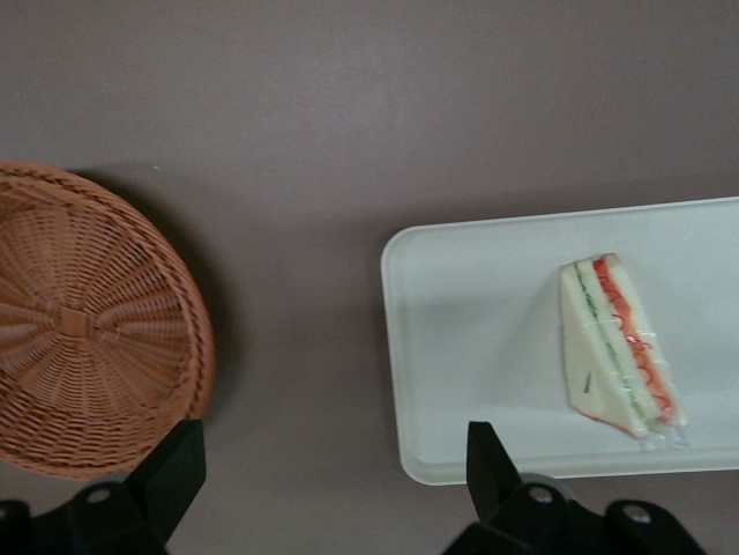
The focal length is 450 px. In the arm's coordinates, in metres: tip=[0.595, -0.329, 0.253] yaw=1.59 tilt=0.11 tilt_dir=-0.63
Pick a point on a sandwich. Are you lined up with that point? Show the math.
Sandwich: pixel (618, 347)
Spot straight below the gripper: (375, 272)
Offset right in the image ≈ 0.192 m
Offset up in the image ≈ -0.045 m
Image right, in the arm's axes = (cos(yaw), sin(yaw)) = (cos(1.59), sin(1.59)) = (-0.019, 1.000)
Image up, in the arm's axes = (-sin(yaw), cos(yaw)) = (-1.000, -0.019)
Move = offset right × image right + offset up × image up = 0.192 × (-0.019, 1.000) + (-0.045) × (-1.000, -0.019) = (0.041, 0.193) m
Goal = tip + move = (0.595, -0.329) + (0.041, 0.193) = (0.636, -0.136) m
Length of the move = √(0.041² + 0.193²) = 0.197 m
Lined up (within 0.02 m)? 0.197 ≥ 0.02, so no
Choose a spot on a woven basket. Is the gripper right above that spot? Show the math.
Woven basket: pixel (198, 347)
Spot straight below the gripper: (375, 272)
Offset right in the image ≈ -0.144 m
Offset up in the image ≈ -0.050 m
Image right, in the arm's axes = (cos(yaw), sin(yaw)) = (cos(1.59), sin(1.59)) = (-0.019, 1.000)
Image up, in the arm's axes = (-sin(yaw), cos(yaw)) = (-1.000, -0.019)
Move = offset right × image right + offset up × image up = -0.144 × (-0.019, 1.000) + (-0.050) × (-1.000, -0.019) = (0.053, -0.143) m
Goal = tip + move = (0.595, -0.329) + (0.053, -0.143) = (0.648, -0.472) m
Length of the move = √(0.053² + (-0.143)²) = 0.153 m
Lined up (within 0.02 m)? 0.153 ≥ 0.02, so no
